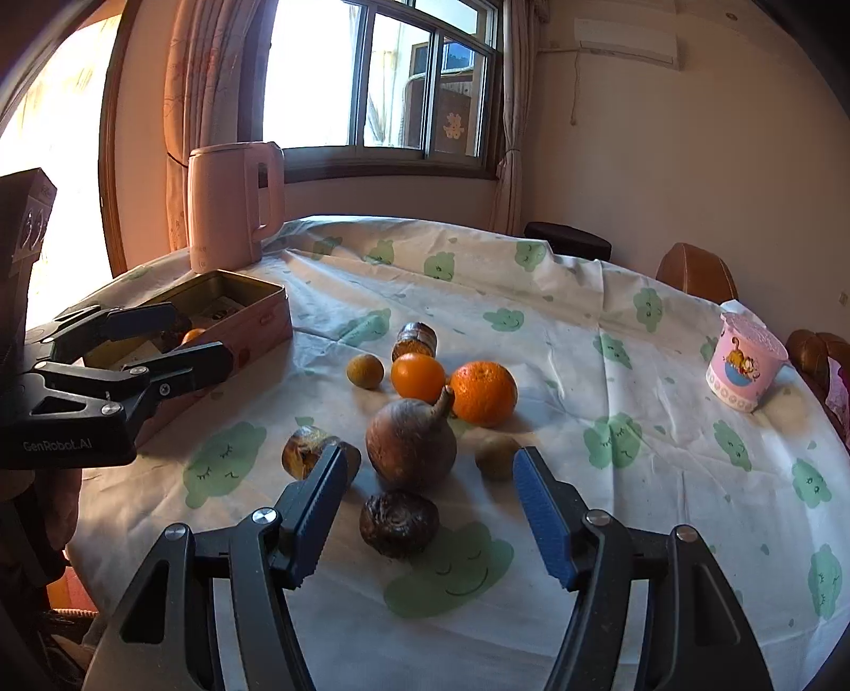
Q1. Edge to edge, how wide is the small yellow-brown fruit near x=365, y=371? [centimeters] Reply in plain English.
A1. It's about 2.8 cm across.

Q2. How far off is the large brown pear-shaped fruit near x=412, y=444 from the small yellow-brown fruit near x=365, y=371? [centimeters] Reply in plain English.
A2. About 9.6 cm apart.

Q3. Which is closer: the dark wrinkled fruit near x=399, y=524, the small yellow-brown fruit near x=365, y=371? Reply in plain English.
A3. the dark wrinkled fruit

